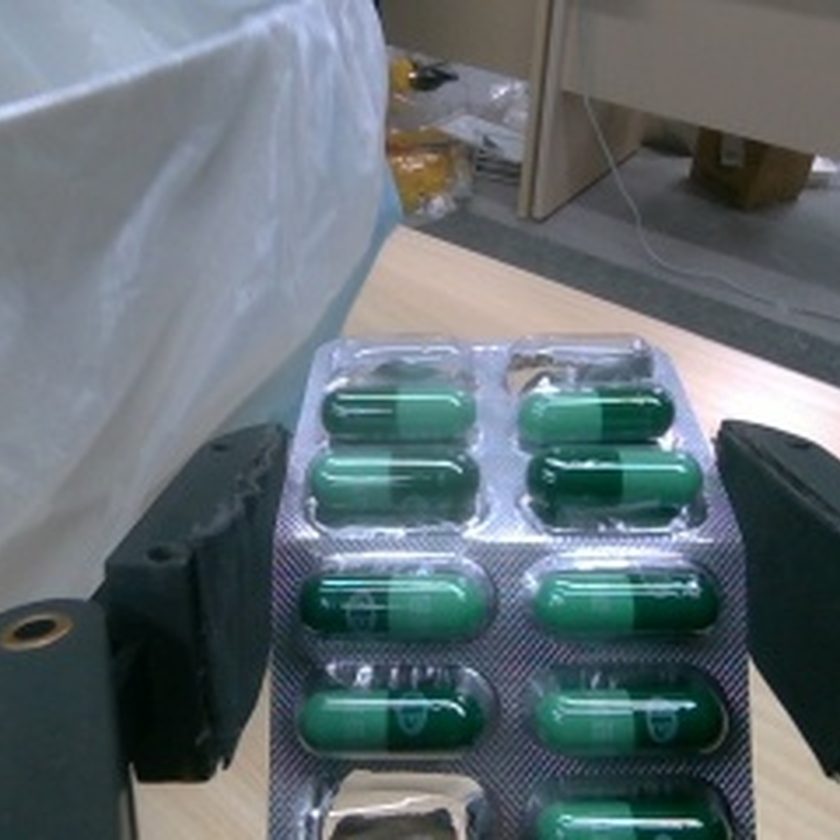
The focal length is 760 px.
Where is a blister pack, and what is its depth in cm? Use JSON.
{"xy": [505, 579], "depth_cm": 8.0}
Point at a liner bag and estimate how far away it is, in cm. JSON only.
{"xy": [8, 316], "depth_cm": 14.7}
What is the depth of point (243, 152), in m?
0.172
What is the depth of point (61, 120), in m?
0.139
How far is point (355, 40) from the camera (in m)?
0.187
